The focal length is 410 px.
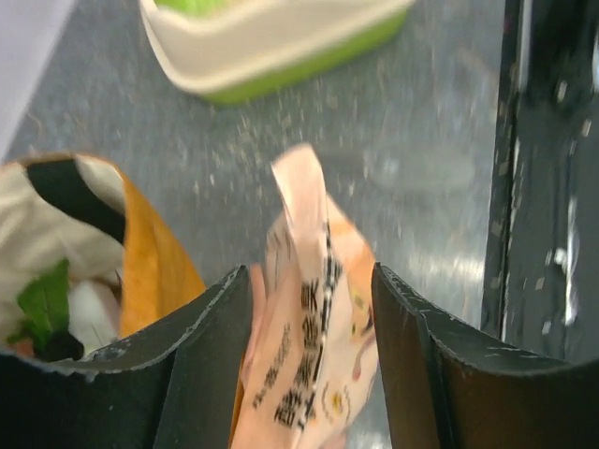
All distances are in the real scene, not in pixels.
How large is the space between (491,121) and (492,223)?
0.433 feet

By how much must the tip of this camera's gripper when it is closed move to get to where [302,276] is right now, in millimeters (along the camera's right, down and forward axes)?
(-1, 20, 158)

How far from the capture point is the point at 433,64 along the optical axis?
53.4 centimetres

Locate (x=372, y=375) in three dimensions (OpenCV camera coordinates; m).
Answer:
(0.067, 0.139, 0.369)

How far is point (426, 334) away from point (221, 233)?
0.454 meters

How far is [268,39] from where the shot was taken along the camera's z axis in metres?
0.470

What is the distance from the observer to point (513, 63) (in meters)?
0.516

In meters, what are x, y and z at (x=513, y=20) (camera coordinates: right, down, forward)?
(0.290, -0.278, 0.533)

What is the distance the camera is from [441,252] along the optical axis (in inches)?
18.00

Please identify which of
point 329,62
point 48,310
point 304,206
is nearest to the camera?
point 304,206

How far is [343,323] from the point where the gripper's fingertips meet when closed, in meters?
0.180

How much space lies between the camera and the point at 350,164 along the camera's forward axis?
0.514 m

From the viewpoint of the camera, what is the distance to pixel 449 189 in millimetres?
477

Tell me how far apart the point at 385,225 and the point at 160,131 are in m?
0.350

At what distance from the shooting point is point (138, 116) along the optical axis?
60.7 centimetres

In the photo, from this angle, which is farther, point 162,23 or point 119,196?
point 162,23

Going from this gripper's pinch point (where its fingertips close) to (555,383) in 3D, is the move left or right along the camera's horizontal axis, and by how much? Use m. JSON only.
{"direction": "right", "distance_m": 0.023}

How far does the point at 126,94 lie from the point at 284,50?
28.3 cm

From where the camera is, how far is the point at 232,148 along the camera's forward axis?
1.825ft

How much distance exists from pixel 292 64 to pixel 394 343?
460mm

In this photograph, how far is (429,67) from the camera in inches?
21.03

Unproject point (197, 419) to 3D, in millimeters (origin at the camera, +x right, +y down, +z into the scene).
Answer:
(-21, 40, 84)

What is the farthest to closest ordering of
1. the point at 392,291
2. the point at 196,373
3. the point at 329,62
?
1. the point at 329,62
2. the point at 392,291
3. the point at 196,373

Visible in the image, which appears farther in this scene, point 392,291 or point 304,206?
point 304,206

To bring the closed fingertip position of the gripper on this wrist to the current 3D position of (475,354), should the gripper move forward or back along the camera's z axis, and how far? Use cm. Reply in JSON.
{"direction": "back", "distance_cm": 7.7}

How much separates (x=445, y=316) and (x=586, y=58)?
0.547 m

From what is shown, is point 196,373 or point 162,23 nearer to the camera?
point 196,373
